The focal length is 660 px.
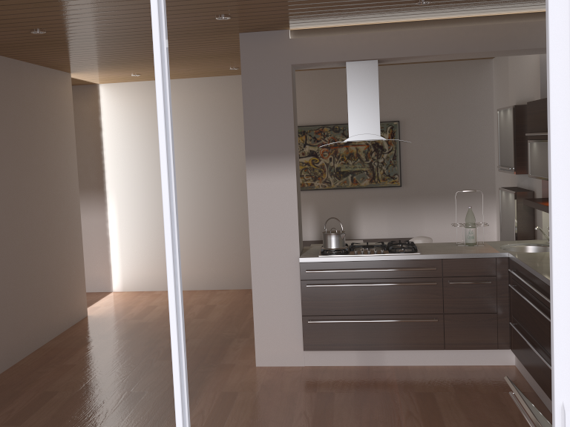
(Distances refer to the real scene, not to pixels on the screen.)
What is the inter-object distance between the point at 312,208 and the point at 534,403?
416 cm

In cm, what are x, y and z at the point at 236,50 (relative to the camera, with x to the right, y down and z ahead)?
(-45, -152, 608)

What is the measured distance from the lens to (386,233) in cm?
815

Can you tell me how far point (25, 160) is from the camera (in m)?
6.01

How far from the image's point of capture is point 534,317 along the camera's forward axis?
4425mm

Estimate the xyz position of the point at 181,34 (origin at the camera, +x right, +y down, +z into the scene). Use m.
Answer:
(-0.81, -1.40, 5.07)

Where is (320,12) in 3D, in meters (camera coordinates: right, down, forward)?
(0.24, -1.39, 4.51)

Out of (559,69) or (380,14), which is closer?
(559,69)

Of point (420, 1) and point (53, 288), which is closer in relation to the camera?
point (420, 1)

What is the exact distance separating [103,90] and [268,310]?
4339 millimetres

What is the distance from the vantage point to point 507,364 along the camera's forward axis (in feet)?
17.2

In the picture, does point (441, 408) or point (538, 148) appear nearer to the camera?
point (441, 408)

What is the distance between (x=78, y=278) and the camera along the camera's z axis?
280 inches

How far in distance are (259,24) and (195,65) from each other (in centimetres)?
231

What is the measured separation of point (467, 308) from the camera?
514 cm

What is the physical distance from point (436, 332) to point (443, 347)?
0.42 feet

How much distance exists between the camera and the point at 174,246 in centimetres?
188

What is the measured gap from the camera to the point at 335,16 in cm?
470

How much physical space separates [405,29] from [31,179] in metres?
3.65

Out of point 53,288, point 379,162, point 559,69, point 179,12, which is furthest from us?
point 379,162

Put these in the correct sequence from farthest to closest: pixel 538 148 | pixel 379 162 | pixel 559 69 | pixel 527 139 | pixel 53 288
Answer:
pixel 379 162 → pixel 53 288 → pixel 527 139 → pixel 538 148 → pixel 559 69

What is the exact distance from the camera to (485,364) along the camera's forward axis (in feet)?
17.2

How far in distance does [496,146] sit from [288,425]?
190 inches
